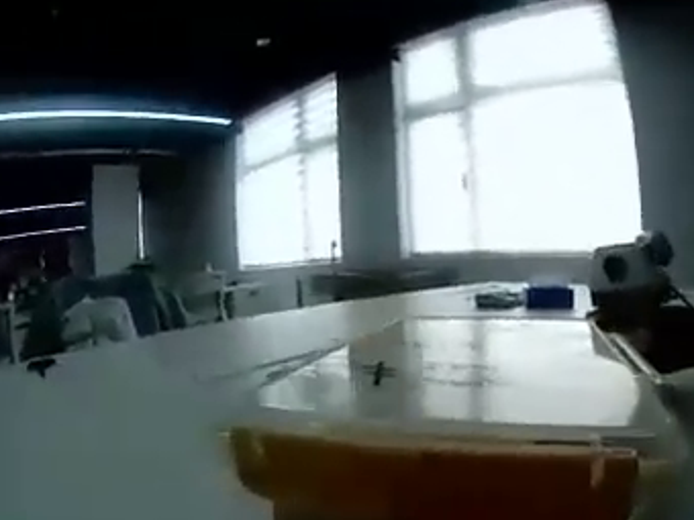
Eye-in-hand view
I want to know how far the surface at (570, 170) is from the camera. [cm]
roughly 248.9 centimeters
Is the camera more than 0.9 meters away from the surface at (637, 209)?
yes
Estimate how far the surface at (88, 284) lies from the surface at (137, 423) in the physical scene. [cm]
roughly 129.6 centimeters
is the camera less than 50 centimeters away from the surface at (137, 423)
yes
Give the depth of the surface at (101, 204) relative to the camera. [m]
roughly 5.056 meters
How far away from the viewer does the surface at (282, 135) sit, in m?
roughly 4.527 meters
